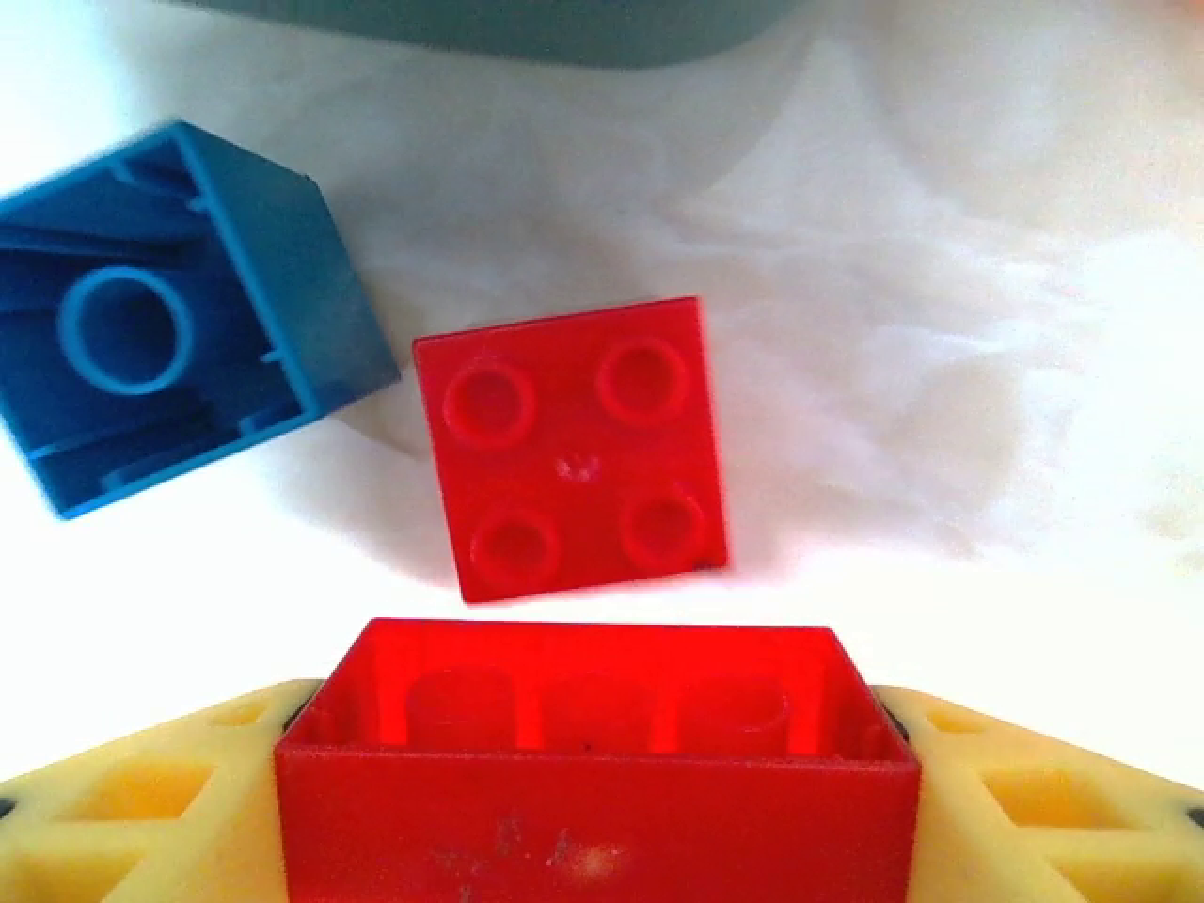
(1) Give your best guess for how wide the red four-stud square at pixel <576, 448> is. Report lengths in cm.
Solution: 3.1
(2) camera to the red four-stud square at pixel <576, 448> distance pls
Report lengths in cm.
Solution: 8.1
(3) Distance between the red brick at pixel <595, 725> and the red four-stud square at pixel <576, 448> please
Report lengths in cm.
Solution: 3.4
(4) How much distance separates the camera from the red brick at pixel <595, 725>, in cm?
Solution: 8.9
